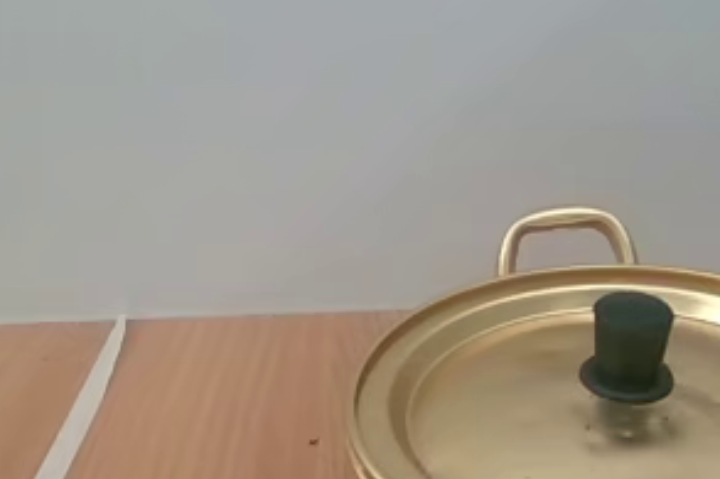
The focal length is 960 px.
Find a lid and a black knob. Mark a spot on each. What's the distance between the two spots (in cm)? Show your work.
Lid: at (593, 423), depth ≈ 26.9 cm
Black knob: at (625, 372), depth ≈ 27.7 cm
Difference in the image plane ≈ 1.8 cm
Depth difference = 27.7 - 26.9 = 0.8 cm
Total distance = sqrt(difference in the image plane^2 + depth difference^2) = sqrt(1.8^2 + 0.8^2) = 2.0 cm
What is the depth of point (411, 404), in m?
0.30
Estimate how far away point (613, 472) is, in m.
0.25
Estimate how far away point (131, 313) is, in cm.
50.1
